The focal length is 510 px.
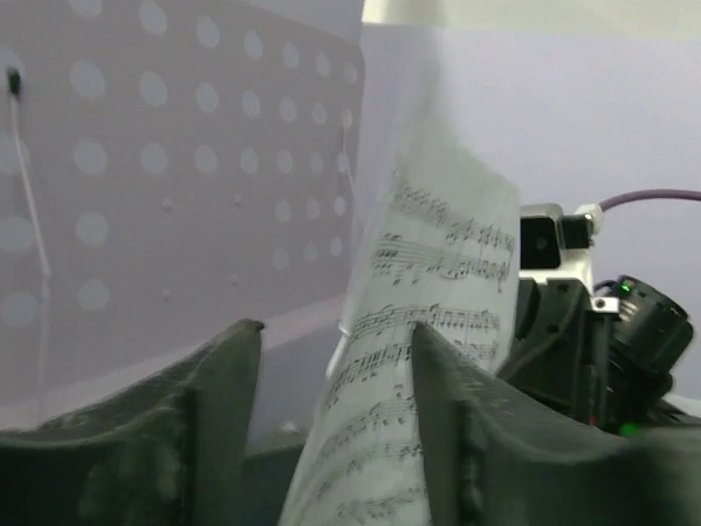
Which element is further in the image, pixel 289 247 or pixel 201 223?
pixel 289 247

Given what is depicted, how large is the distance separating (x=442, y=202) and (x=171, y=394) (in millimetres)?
132

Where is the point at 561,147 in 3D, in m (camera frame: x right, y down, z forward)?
(0.345, -0.190, 0.823)

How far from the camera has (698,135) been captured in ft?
2.409

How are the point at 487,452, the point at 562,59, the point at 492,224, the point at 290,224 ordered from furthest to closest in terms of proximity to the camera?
the point at 562,59 → the point at 290,224 → the point at 492,224 → the point at 487,452

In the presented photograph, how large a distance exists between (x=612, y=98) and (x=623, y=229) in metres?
0.205

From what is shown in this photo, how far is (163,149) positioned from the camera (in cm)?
33.6

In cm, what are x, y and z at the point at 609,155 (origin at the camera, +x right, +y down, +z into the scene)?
(40.7, -17.0, 79.0)

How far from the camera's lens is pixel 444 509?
3.46 inches

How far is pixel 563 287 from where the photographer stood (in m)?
0.314

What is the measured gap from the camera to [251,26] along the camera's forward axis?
37.5 centimetres

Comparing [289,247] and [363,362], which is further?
[289,247]

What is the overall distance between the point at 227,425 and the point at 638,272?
817mm

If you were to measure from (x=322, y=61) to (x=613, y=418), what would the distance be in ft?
1.226

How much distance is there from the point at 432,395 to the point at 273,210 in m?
0.351

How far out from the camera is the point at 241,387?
120mm

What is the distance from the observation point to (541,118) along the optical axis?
0.837 metres

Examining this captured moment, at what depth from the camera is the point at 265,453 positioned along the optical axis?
94.5 cm

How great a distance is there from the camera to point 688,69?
0.740 m

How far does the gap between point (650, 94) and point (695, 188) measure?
15.8cm

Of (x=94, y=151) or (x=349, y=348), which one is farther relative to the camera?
(x=94, y=151)

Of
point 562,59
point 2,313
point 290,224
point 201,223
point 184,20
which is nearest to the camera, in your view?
point 2,313

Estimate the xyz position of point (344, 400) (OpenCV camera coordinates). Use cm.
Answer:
(-0.2, 4.4, 16.2)
